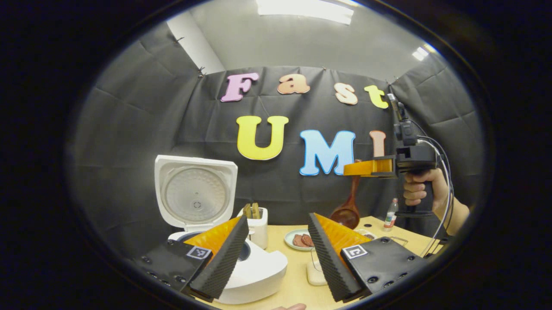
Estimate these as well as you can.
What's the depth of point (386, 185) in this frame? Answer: 71.3 cm
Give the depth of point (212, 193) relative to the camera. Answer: 38.9 cm
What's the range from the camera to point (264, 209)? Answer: 68.6 cm
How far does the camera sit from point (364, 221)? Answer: 71.9 cm
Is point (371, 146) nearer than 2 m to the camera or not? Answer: yep
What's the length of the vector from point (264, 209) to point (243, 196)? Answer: 22.8 cm
